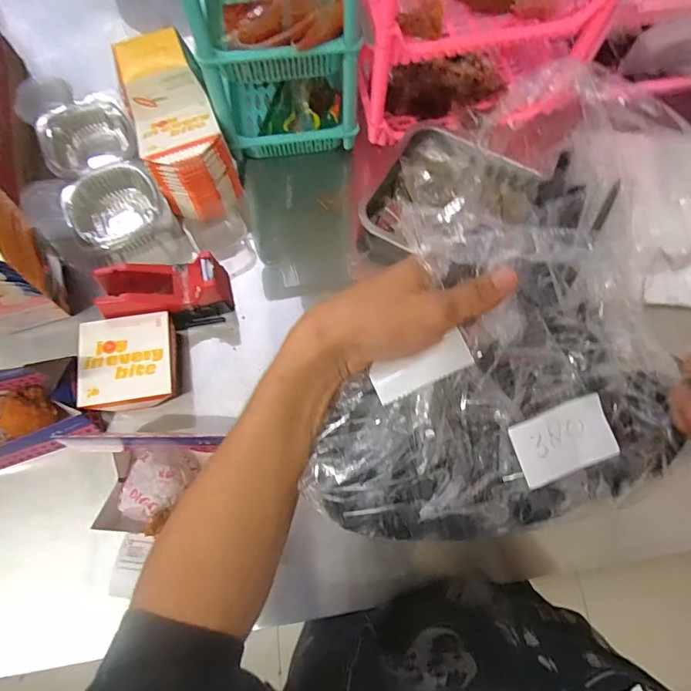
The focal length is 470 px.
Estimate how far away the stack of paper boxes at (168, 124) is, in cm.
67.0
